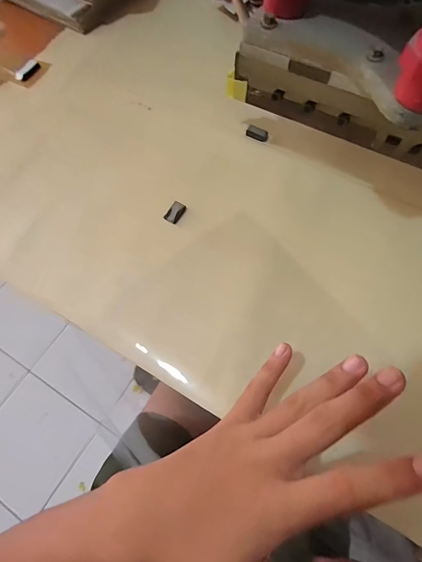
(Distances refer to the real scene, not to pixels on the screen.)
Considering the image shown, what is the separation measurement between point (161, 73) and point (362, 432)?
46.9cm

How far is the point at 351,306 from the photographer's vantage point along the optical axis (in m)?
0.28

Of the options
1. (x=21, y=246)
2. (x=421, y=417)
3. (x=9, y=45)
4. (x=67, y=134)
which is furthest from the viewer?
(x=9, y=45)

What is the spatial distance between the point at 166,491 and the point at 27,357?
1.39 metres

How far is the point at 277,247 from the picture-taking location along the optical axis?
31.6cm

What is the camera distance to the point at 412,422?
246 millimetres

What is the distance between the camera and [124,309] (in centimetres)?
29.7

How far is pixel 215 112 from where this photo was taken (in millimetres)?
402

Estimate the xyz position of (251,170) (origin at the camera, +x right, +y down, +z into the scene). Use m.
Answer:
(0.043, -0.116, 0.357)

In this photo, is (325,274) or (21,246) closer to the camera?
(325,274)

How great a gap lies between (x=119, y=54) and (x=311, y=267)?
0.40 metres

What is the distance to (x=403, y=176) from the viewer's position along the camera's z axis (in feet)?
1.10

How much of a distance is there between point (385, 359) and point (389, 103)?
0.592 feet

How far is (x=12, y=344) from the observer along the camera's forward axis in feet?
4.44

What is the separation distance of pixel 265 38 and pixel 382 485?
0.939 ft

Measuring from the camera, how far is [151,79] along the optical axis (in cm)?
43.9

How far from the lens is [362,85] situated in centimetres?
22.8

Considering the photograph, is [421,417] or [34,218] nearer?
[421,417]

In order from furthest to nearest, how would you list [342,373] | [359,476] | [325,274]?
[325,274]
[342,373]
[359,476]

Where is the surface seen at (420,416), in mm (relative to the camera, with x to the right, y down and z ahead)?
(153, 99, 247)

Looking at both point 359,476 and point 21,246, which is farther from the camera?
point 21,246

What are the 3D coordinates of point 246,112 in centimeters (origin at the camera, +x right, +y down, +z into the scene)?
(4.2, -19.9, 39.8)

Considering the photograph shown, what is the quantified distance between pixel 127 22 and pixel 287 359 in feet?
1.76
